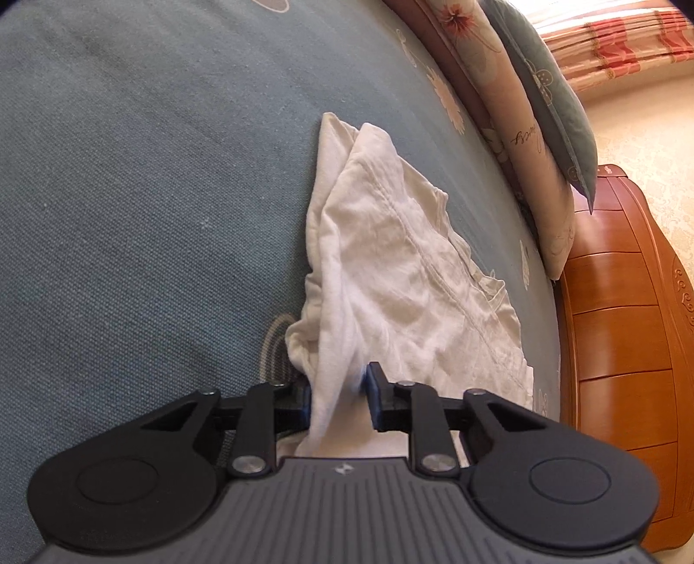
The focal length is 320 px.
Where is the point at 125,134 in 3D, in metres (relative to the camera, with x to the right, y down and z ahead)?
(-0.081, -0.058, 0.087)

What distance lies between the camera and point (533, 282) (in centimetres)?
68.4

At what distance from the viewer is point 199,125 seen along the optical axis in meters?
0.113

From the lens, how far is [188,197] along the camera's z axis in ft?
0.348

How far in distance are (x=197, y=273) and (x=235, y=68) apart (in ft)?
0.372

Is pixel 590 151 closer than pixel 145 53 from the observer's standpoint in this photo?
No

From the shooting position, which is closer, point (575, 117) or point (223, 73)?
point (223, 73)

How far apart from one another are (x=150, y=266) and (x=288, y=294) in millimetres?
60

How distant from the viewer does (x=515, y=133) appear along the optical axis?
60.2 centimetres

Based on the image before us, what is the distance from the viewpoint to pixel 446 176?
1.088 ft

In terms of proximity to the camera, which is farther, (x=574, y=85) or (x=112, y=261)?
(x=574, y=85)

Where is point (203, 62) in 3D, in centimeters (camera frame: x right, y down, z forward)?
(-7.0, -11.3, 11.6)

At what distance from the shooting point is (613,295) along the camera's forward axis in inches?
34.57

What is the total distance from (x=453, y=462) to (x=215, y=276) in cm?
9.8

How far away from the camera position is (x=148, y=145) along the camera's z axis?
94mm

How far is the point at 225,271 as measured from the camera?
4.56 inches

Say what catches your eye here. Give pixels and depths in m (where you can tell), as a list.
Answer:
- blue-green bed cover [130, 195]: 0.088 m
- pink flowered pillow [499, 109]: 0.567 m
- wooden headboard [620, 326]: 0.816 m
- blue-green pillow [551, 100]: 0.582 m
- white garment [391, 269]

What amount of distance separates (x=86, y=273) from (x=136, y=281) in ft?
0.060
